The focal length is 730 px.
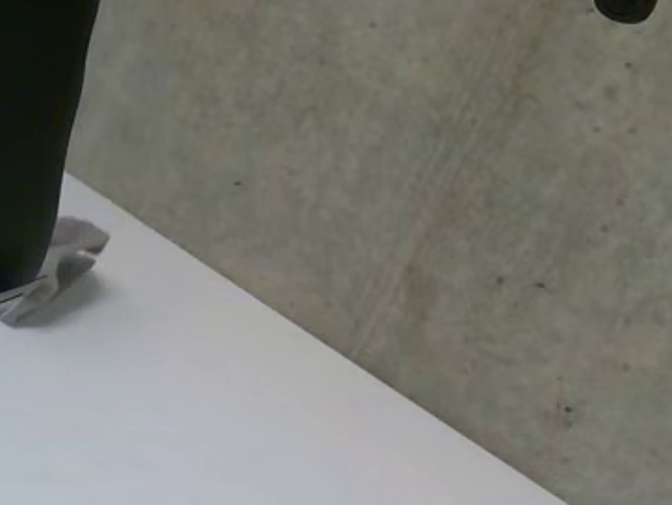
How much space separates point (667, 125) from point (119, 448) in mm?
504

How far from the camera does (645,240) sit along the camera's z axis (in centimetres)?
62.8

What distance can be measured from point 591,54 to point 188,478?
19.06 inches

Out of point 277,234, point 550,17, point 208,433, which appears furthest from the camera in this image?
point 277,234

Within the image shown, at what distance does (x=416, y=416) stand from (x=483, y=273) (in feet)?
0.500

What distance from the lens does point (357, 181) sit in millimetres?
755

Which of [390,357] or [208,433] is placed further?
[390,357]

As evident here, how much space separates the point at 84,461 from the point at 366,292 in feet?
1.198

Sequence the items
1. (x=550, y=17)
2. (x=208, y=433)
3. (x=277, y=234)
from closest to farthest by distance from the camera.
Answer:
(x=208, y=433) < (x=550, y=17) < (x=277, y=234)

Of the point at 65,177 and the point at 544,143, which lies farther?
the point at 65,177

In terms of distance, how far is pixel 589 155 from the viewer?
646 millimetres

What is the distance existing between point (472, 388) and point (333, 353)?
149mm

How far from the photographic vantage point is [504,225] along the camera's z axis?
2.252 feet

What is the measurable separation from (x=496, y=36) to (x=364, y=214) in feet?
0.722

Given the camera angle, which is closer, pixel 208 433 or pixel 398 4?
pixel 208 433

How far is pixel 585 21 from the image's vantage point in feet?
2.096

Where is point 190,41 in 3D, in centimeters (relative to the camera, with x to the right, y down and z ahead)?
(-16.4, -24.1, 84.1)

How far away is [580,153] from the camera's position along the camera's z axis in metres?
0.649

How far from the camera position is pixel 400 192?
2.408ft

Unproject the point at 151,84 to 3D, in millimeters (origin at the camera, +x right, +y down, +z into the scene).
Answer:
(-214, -197, 870)

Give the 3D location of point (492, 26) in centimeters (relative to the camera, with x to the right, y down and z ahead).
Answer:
(15.0, -21.5, 67.9)

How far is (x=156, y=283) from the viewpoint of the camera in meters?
0.736

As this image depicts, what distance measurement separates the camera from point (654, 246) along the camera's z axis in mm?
625
